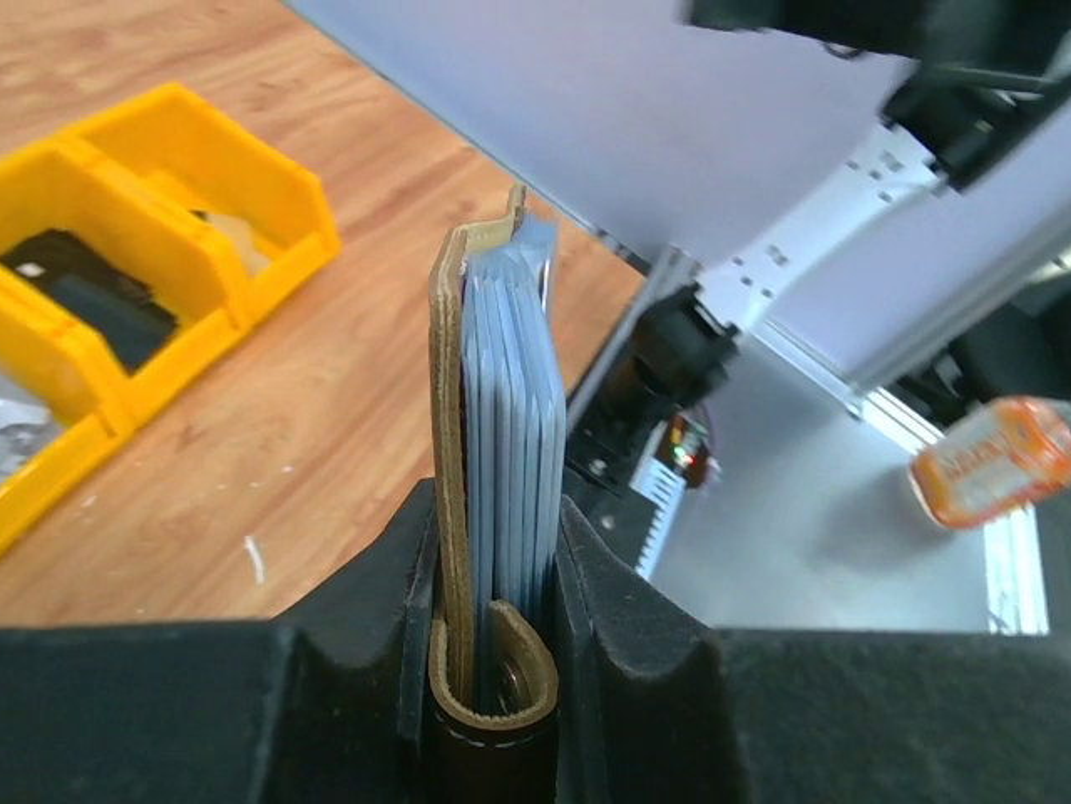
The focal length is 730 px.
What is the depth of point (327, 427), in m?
0.55
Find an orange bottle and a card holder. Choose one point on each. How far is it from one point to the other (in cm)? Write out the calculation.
Orange bottle: pixel (998, 454), depth ≈ 74.5 cm
Card holder: pixel (450, 421), depth ≈ 9.8 cm
Gap in the image plane ≈ 52.0 cm
Depth gap = 74.5 - 9.8 = 64.7 cm
Straight-line distance = √(gap in the image plane² + depth gap²) = √(52.0² + 64.7²) = 83.0 cm
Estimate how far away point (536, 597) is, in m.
0.11
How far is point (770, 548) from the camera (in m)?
0.68
